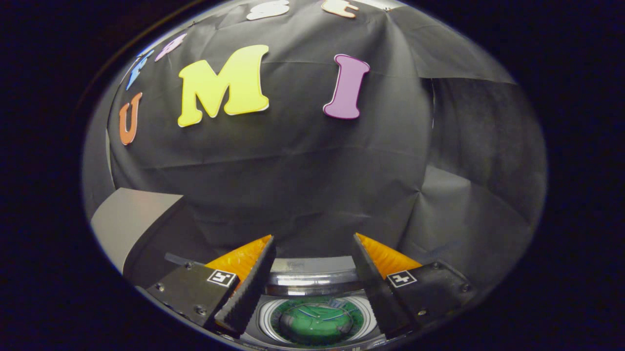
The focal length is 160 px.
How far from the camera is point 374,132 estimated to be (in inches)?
19.33

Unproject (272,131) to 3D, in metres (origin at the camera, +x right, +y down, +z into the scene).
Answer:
(-0.142, -0.169, 0.471)

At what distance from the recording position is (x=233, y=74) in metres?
0.34

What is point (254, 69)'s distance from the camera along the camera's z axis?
348mm

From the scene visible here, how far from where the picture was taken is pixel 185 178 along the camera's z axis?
0.49 m

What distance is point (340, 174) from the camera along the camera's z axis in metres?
0.58

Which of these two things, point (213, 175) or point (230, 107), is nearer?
point (230, 107)

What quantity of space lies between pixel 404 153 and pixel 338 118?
0.884 ft

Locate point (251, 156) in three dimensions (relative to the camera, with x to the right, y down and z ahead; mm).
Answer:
(-225, -81, 502)

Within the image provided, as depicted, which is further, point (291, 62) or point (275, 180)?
point (275, 180)

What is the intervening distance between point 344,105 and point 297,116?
0.16m

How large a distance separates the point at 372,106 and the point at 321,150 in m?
0.25

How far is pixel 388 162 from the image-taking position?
51.8 cm

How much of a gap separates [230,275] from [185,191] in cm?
71.1

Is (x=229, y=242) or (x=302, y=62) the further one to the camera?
(x=229, y=242)

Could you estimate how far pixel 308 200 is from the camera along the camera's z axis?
0.62m

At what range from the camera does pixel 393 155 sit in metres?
0.50

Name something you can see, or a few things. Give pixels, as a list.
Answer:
- washing machine [312, 278]
- grey box-like block [129, 221]
- green garment [314, 322]
